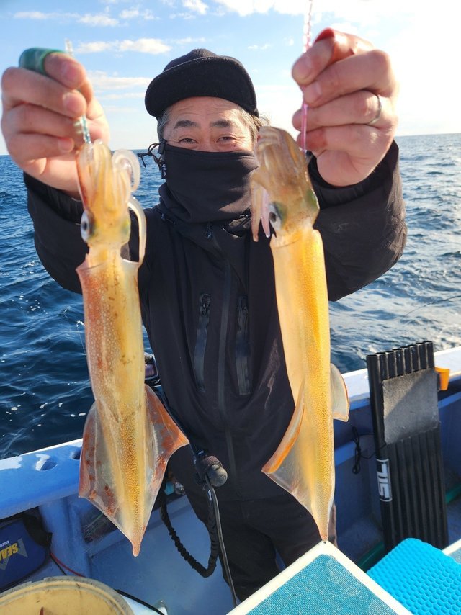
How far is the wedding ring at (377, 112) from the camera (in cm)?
27.8
